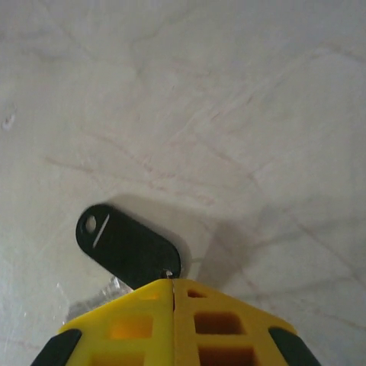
> For this image, determine the depth of the black key fob at 125,245. Measure in centimeters. Round it.
12 centimetres
> Depth difference? point 11,307 vs. point 329,84. Measure in centimeters. Round it.
3 centimetres
> Tell me which of point 354,149 and point 21,175 sits nearer to the lens.
point 354,149
> How far would I have to move to get from the black key fob at 125,245 to point 11,307 in a straight line? Measure in centimeters. Round it.
6 centimetres
> Point 235,216 from point 130,196, distance? Measure in centimeters. Round it.
4 centimetres
> Is point 235,216 more remote from the camera than point 65,81? True or false?
false
> Tell me the distance from the camera to point 130,196. Measure in centimeters. Round it.
12 centimetres
> How far are point 21,175 and point 354,149 from each other? Measure in centimeters. Round it.
14 centimetres
